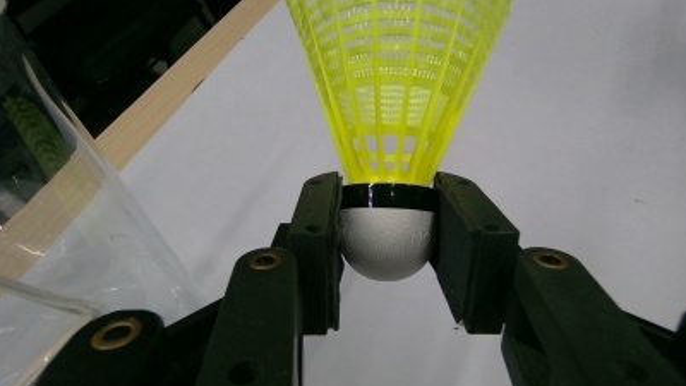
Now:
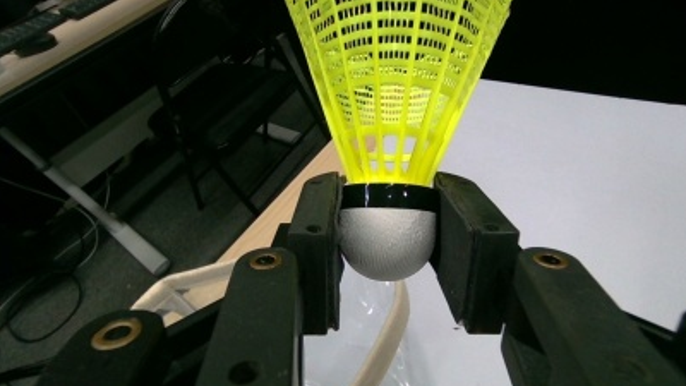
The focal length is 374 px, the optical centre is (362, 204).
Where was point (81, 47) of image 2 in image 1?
out of view
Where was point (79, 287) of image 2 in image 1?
out of view
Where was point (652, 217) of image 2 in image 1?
[562, 80]
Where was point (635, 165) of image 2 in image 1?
[545, 29]
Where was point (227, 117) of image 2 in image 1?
[106, 46]
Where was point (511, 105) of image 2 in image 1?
out of view
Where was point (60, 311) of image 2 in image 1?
out of view
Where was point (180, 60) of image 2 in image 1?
out of view
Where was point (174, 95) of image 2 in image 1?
[35, 21]
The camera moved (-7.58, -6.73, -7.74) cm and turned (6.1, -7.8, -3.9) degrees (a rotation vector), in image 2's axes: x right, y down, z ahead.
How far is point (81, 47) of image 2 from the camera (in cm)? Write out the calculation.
Match in image 1: out of view, so can't triangulate
Depth ≈ 84.6 cm
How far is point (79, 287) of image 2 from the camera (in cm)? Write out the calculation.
Match in image 1: out of view, so can't triangulate
Depth ≈ 139.3 cm
